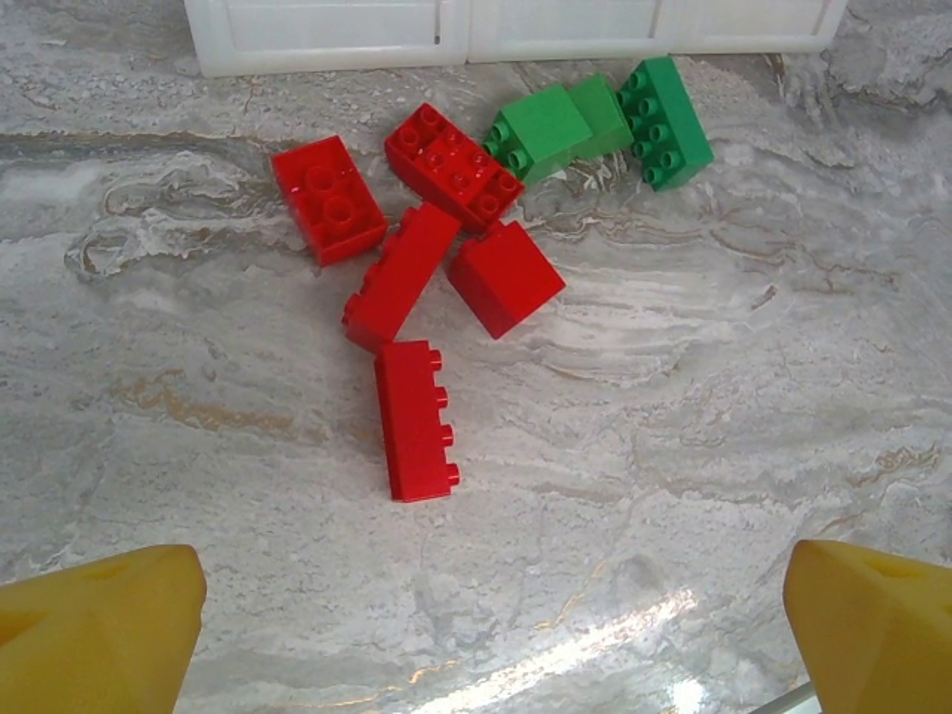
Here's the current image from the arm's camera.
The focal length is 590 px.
Query: Suppose wrapping paper unrolled sideways across the frame reached the red block at (335, 211) first and the green brick at (673, 149) second. Which edge, left or right, did it start at?
Result: left
Query: Suppose the planner flips the frame vertically. Which side, right or left, holds the green brick at (673, 149)?
Result: right
